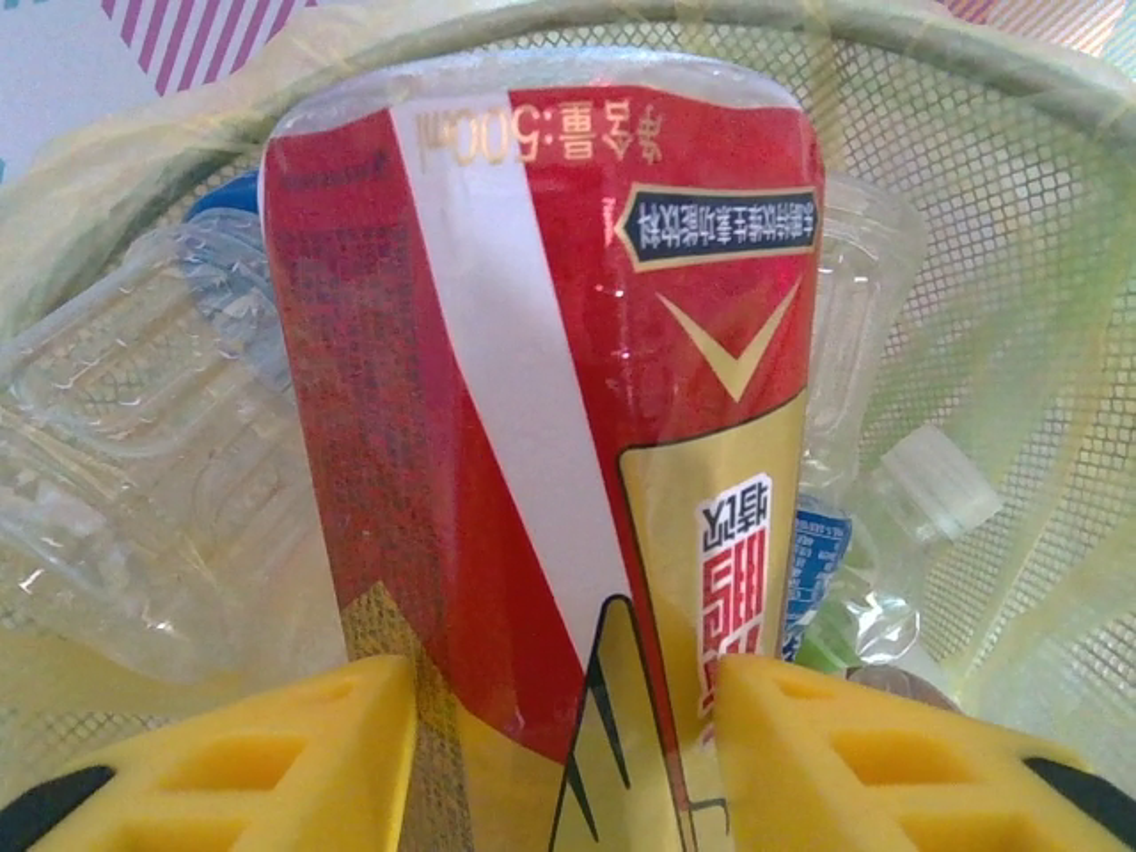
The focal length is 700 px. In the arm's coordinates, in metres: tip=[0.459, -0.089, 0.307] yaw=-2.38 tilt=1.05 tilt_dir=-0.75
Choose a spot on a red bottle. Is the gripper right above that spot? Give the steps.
Red bottle: pixel (535, 355)
Spot straight below the gripper: (563, 692)
Error right in the image ~ 0.001 m
Error up in the image ~ 0.025 m
Image right, in the arm's axes = (cos(yaw), sin(yaw)) = (cos(-2.38), sin(-2.38)) = (-0.724, -0.690)
Image up, in the arm's axes = (-sin(yaw), cos(yaw)) = (0.690, -0.724)
Move = error right * image right + error up * image up = 0.001 * (-0.724, -0.690) + 0.025 * (0.690, -0.724) = (0.017, -0.019) m
Target = tip + move = (0.459, -0.089) + (0.017, -0.019) = (0.476, -0.108) m
Length of the move = sqrt(0.017**2 + (-0.019)**2) = 0.025 m
Lined up (within 0.02 m)? 0.025 >= 0.02, so no
